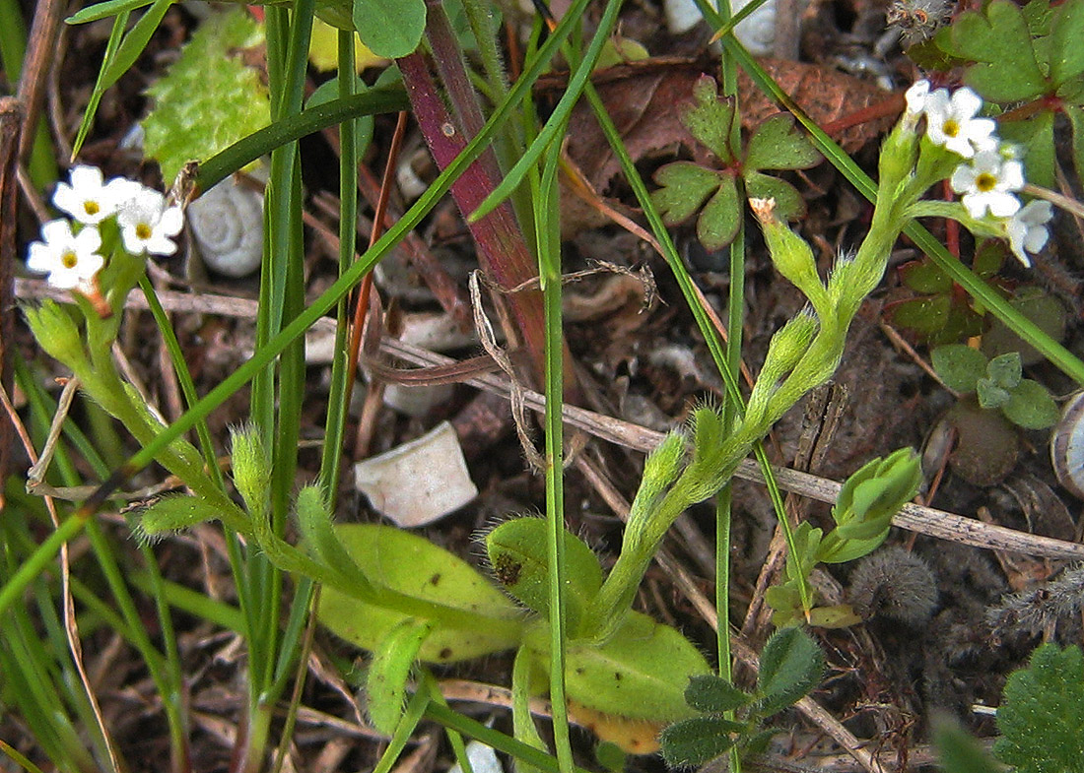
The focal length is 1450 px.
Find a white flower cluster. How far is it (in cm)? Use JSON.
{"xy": [980, 164], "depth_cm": 10.5}
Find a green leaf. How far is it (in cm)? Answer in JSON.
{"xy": [416, 583], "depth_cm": 12.9}
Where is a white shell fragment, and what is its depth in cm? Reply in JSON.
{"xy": [418, 479], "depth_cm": 13.7}
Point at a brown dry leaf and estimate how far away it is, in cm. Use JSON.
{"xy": [673, 88], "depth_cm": 13.7}
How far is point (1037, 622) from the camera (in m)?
0.12
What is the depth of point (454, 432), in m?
0.14
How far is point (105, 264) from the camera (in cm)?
10.1
